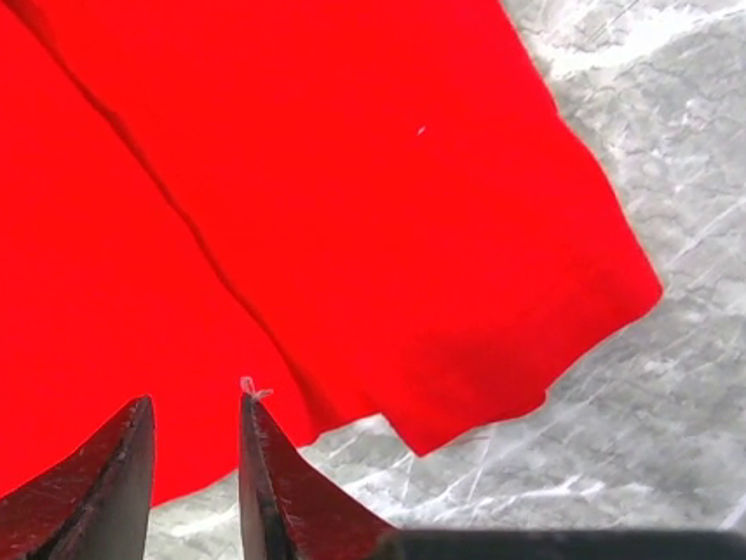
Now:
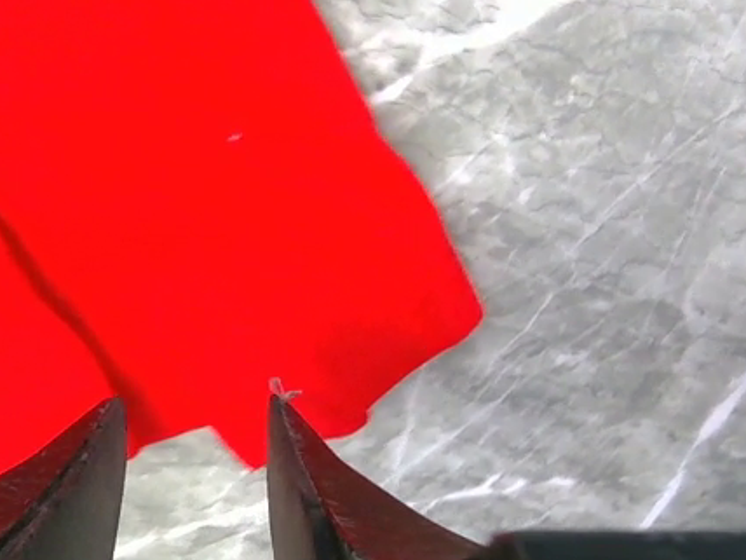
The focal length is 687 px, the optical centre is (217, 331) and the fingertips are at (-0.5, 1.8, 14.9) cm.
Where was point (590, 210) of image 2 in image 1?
[691, 225]
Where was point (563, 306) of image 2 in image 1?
[657, 315]
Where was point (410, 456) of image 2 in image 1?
[495, 450]
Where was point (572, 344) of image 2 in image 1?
[662, 352]
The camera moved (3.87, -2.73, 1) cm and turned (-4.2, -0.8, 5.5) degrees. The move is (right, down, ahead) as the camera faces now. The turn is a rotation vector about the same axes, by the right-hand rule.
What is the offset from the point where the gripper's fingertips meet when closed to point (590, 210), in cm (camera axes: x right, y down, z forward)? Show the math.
In image 1: (691, 225)
Lens distortion: small
With the camera's turn undone = (691, 225) rotated by (4.2, 0.8, -5.5) degrees = (698, 125)
Disparity in x = 698 - 590 = 108 px
Pixels from centre = 698 - 217 = 481 px
Depth = (focal length · move right - pixels from centre · move ahead) / disparity = (687 · 3.87 - 481 · 1) / 108 = (2658.69 - 481) / 108 = 2177.69 / 108 = 20.2 cm
Right of the camera = (x - centre x) · depth / focal length = (590 - 217) · 20.2 / 687 = 11.0 cm
Down from the camera = (y - centre y) · depth / focal length = (210 - 331) · 20.2 / 687 = -3.6 cm
From the fingertips = (right, down, depth) - fingertips = (11.0, -3.6, 20.2) - (-0.5, 1.8, 14.9) = (11.5, -5.4, 5.3) cm
Is that point where the fingertips would close? no
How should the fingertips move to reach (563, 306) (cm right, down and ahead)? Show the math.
In image 1: (657, 315)
Lens distortion: small
With the camera's turn undone = (657, 315) rotated by (4.2, 0.8, -5.5) degrees = (668, 221)
Disparity in x = 668 - 563 = 105 px
Pixels from centre = 668 - 217 = 451 px
Depth = (focal length · move right - pixels from centre · move ahead) / disparity = (687 · 3.87 - 451 · 1) / 105 = (2658.69 - 451) / 105 = 2207.69 / 105 = 21.0 cm
Right of the camera = (x - centre x) · depth / focal length = (563 - 217) · 21.0 / 687 = 10.6 cm
Down from the camera = (y - centre y) · depth / focal length = (306 - 331) · 21.0 / 687 = -0.8 cm
From the fingertips = (right, down, depth) - fingertips = (10.6, -0.8, 21.0) - (-0.5, 1.8, 14.9) = (11.1, -2.6, 6.1) cm
Is that point where the fingertips would close? no
